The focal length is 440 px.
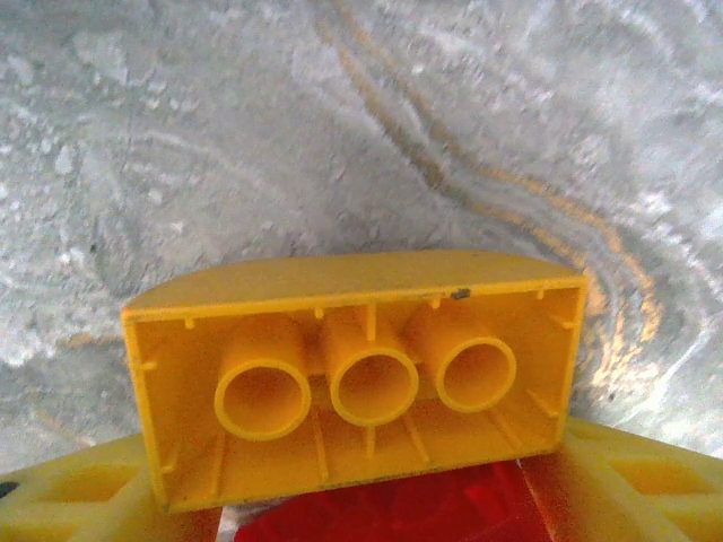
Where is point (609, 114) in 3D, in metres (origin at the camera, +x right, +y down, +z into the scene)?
(0.043, -0.028, 0.077)

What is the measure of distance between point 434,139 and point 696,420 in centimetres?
7.9

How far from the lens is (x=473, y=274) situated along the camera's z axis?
6.7 centimetres

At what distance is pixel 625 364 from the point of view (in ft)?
0.29

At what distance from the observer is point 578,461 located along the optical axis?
0.225 feet

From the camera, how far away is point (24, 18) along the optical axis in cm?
7.8

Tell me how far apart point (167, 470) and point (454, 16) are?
3.37 inches

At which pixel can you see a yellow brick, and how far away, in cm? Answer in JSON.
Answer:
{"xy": [362, 373], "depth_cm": 7.3}

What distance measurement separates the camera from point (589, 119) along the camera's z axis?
0.255ft

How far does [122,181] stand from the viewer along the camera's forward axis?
0.08 metres

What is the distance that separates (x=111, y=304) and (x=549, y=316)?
0.276 ft

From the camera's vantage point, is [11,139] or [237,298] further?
[11,139]

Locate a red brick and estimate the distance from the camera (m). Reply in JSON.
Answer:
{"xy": [384, 512], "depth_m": 0.090}

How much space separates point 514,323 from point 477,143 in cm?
3.3

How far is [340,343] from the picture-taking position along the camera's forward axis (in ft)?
0.22

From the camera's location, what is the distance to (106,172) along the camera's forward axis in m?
0.08

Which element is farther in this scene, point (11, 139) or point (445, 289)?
point (11, 139)

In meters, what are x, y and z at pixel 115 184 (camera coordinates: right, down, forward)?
(-0.048, -0.017, 0.084)
